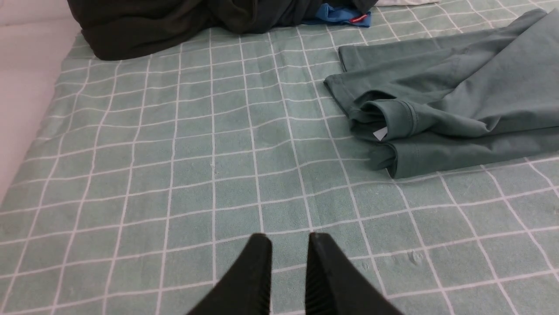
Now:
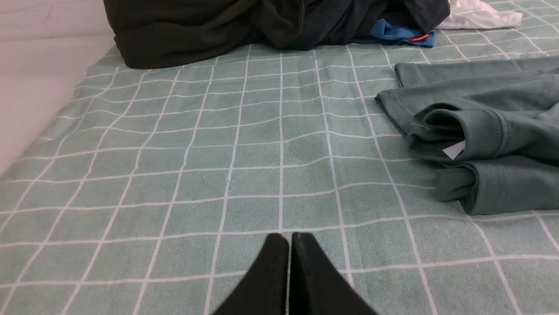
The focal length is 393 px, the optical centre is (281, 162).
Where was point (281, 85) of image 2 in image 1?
[244, 72]
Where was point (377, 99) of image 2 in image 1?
[325, 83]
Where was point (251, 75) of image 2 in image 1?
[215, 62]
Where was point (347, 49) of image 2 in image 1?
[298, 31]
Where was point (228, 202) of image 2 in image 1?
[215, 184]
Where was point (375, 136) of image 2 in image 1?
[325, 118]
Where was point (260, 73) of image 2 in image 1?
[224, 61]
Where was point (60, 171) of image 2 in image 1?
[67, 168]
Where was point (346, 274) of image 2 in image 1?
[309, 230]
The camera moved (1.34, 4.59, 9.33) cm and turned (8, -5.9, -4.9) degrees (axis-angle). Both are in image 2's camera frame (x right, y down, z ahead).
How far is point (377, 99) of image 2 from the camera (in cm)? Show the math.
In image 1: (325, 83)
Lens distortion: small
Corrected for the turn = (325, 83) rotated by (-8, 5.9, 4.9) degrees = (370, 144)
Disparity in y = 144 - 99 = 45 px
Pixels from centre = 144 - 162 = -18 px
Depth = (focal length * move down - pixels from centre * move ahead) / disparity = (393 * 4.59 - (-18) * 9.33) / 45 = (1803.87 - (-167.94)) / 45 = 1971.81 / 45 = 43.8 cm
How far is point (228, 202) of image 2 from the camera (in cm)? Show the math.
In image 1: (215, 184)
Lens distortion: small
Corrected for the turn = (215, 184) rotated by (-8, 5.9, 4.9) degrees = (251, 235)
Disparity in y = 235 - 202 = 33 px
Pixels from centre = 235 - 162 = 73 px
Depth = (focal length * move down - pixels from centre * move ahead) / disparity = (393 * 4.59 - 73 * 9.33) / 33 = (1803.87 - 681.09) / 33 = 1122.78 / 33 = 34.0 cm
